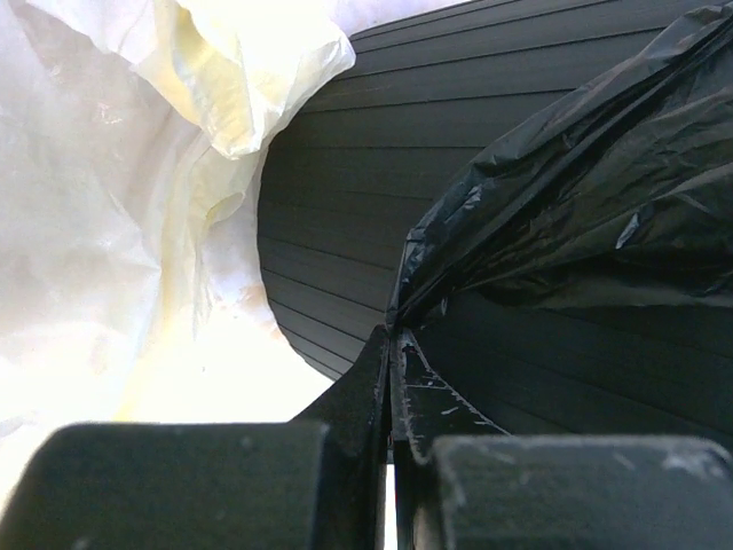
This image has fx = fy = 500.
Question: Which would the camera see as farther away: the spot at (x=343, y=86) or the spot at (x=472, y=254)? Reply in plain English.
Answer: Measured from the camera, the farther of the spot at (x=343, y=86) and the spot at (x=472, y=254) is the spot at (x=343, y=86).

Question: farther from camera: the spot at (x=584, y=213) or the spot at (x=450, y=303)? Reply in plain English.
Answer: Measured from the camera, the farther of the spot at (x=584, y=213) and the spot at (x=450, y=303) is the spot at (x=450, y=303).

Question: Say the depth of the spot at (x=441, y=148). Reply in plain English.
Answer: The spot at (x=441, y=148) lies at roughly 151 mm from the camera.

Question: Length of the straight line joining the spot at (x=584, y=213) and the spot at (x=251, y=259)? Reply in plain English.
Answer: The segment joining the spot at (x=584, y=213) and the spot at (x=251, y=259) has a length of 133 mm.

Question: Checking: how far is the spot at (x=182, y=182) from my camera right now? Reply in plain English.
Answer: The spot at (x=182, y=182) is at a depth of 157 mm.

